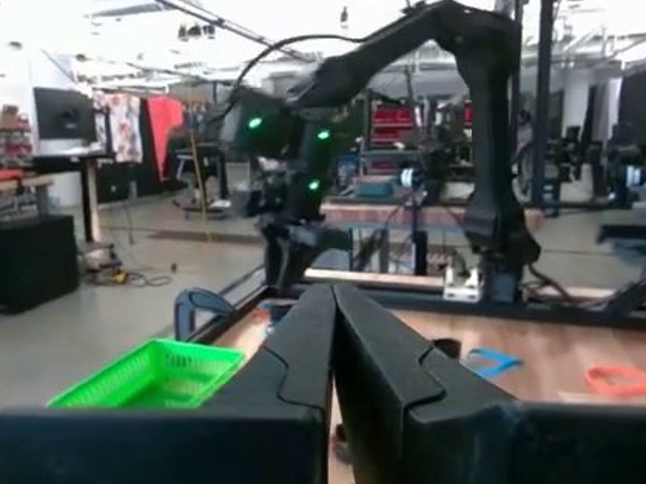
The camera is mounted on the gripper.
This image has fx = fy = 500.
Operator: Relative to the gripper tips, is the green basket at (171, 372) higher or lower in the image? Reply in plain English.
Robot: The green basket at (171, 372) is lower in the image.
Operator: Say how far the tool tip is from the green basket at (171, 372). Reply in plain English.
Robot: Estimated at 449 mm.
